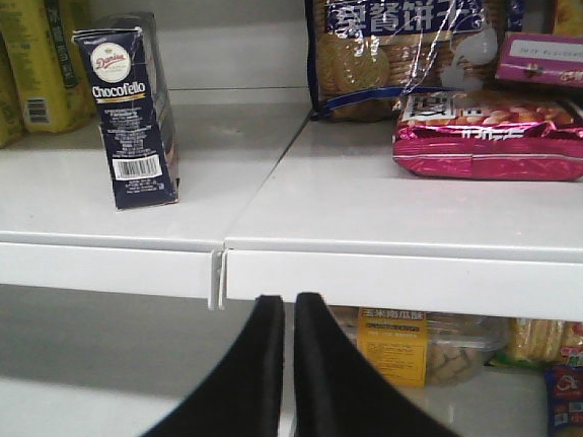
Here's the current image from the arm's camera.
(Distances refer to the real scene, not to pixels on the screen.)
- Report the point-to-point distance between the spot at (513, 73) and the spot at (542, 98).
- Around 1.1 inches.
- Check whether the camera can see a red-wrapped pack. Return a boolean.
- True
